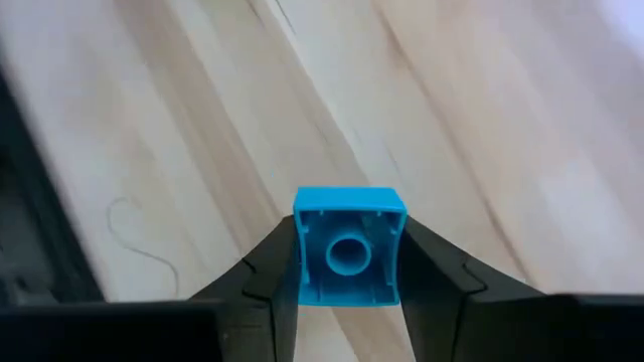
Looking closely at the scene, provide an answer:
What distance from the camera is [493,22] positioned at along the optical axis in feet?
0.557

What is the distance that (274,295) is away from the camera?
64 mm

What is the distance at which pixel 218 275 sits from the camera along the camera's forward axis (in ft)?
0.578

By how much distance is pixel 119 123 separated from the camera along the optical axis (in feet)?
0.610

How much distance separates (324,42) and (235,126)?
67 mm

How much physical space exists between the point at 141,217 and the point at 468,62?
0.197m

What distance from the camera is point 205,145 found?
0.595 ft

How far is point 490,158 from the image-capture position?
16.5cm

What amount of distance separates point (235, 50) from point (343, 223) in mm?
128

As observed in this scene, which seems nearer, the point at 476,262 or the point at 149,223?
the point at 476,262

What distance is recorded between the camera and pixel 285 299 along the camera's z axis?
0.243ft

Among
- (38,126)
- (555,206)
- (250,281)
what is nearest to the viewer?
(250,281)

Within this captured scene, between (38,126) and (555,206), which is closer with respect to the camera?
(555,206)

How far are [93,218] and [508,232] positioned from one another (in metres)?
0.225

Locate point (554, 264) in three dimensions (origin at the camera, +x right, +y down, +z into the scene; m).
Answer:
(0.115, 0.043, 0.158)

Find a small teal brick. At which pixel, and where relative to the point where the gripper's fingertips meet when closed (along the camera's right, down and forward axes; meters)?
(349, 244), offset (-0.001, 0.004, 0.000)

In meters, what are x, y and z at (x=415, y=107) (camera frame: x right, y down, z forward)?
(0.050, -0.037, 0.171)

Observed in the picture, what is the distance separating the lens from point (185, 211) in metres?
0.180
